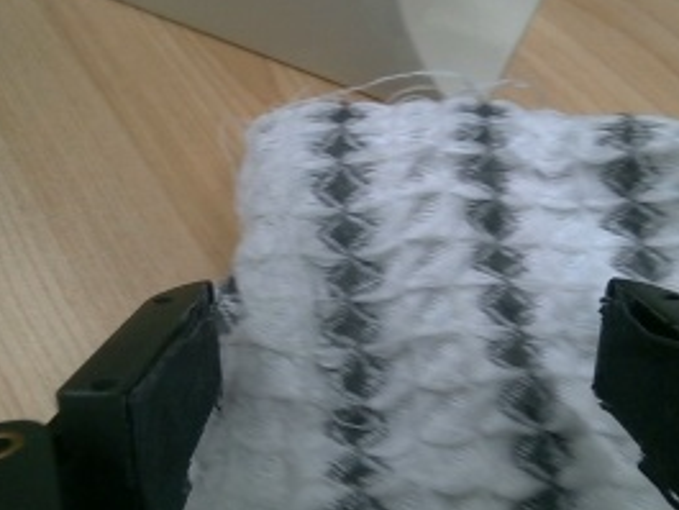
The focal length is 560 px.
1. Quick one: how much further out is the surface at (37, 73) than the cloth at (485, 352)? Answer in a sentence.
Depth difference is 42 millimeters.
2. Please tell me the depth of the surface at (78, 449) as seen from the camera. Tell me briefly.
Estimated at 61 millimeters.
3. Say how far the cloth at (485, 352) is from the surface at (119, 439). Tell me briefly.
About 86 millimeters, straight-line.
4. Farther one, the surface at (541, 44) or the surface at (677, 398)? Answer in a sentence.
The surface at (541, 44) is more distant.
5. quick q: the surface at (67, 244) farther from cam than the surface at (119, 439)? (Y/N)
Y
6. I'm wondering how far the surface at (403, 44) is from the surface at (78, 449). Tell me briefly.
approx 152 millimeters
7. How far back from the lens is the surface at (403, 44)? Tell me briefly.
Around 175 millimeters.
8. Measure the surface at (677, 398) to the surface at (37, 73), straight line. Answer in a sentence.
They're about 179 millimeters apart.
